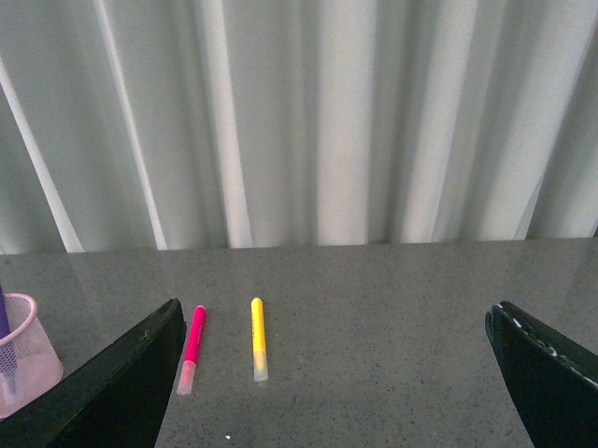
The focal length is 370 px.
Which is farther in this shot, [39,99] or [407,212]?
[407,212]

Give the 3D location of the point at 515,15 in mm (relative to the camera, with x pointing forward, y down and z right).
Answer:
(517, -300, 303)

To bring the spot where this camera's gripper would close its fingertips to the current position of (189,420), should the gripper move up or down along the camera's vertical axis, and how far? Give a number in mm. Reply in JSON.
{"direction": "down", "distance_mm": 174}

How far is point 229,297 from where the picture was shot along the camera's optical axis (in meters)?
0.55

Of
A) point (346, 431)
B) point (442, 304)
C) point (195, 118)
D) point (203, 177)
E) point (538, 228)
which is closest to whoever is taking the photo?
point (346, 431)

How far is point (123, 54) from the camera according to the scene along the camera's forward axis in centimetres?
49.7

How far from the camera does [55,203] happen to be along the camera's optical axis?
0.61 metres

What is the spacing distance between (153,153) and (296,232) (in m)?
0.28

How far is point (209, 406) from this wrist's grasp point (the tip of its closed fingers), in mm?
349

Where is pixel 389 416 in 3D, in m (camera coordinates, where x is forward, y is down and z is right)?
(0.376, 0.192, 0.091)

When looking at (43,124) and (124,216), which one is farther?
(124,216)

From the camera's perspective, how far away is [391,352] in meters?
0.45

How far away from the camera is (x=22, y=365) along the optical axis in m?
0.37

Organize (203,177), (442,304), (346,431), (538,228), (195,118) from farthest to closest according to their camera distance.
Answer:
(538,228), (203,177), (195,118), (442,304), (346,431)

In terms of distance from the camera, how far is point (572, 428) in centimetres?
7.2

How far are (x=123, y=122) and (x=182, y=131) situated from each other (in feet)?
0.28

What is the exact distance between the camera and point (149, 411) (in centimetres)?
8.3

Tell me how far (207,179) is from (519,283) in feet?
1.73

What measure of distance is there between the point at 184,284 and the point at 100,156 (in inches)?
10.14

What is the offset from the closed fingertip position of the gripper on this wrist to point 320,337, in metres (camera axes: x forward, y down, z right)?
(0.374, 0.116, 0.018)

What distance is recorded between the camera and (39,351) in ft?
1.27

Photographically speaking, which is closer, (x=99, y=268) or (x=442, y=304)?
(x=442, y=304)

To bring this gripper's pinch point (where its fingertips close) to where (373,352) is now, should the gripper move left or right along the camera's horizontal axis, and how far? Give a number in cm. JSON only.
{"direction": "right", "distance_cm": 8.2}

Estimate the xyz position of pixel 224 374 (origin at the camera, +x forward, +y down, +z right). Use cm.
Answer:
(42.6, 16.8, -8.6)

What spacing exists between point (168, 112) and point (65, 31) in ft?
0.55

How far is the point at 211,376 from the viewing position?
1.389ft

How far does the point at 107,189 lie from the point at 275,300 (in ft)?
1.18
